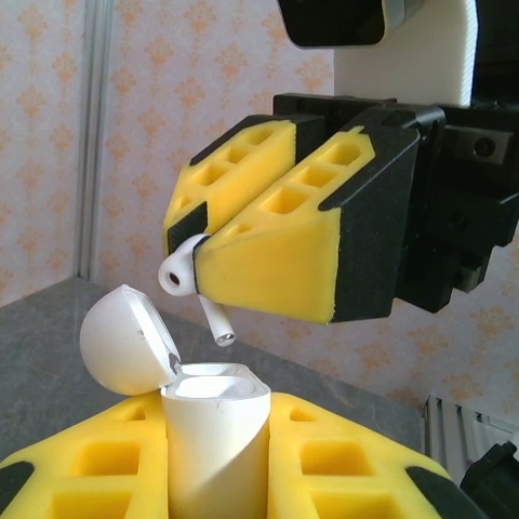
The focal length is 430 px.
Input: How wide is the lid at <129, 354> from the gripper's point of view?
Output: Roughly 0.7 inches.
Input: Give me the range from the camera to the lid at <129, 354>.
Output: Roughly 2.9 inches.
